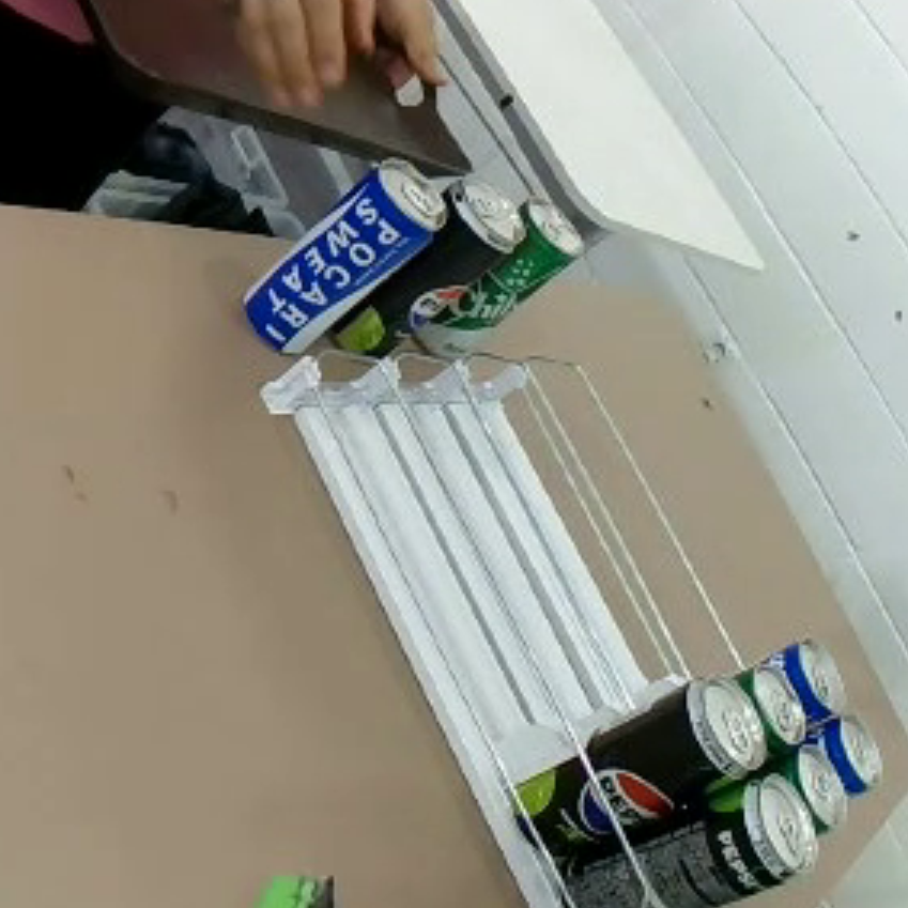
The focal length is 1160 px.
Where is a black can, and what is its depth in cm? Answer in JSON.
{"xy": [694, 739], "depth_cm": 55.6}
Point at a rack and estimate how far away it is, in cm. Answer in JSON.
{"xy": [511, 630], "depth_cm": 72.2}
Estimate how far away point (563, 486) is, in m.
0.876
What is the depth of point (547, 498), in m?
0.827
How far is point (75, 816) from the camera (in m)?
0.447
